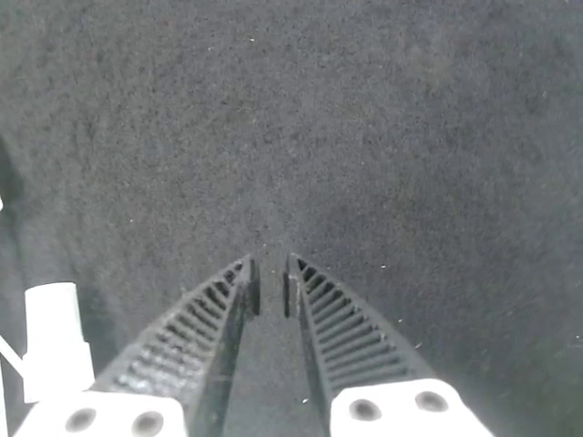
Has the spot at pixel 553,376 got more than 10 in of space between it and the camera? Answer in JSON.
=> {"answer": false}
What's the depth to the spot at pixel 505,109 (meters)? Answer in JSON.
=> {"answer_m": 0.189}
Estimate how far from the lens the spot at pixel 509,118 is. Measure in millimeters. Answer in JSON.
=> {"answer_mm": 188}
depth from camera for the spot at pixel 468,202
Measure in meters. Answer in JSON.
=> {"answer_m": 0.181}
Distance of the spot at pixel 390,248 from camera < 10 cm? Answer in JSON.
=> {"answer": false}
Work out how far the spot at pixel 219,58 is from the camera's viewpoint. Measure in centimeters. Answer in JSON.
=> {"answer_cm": 20.0}
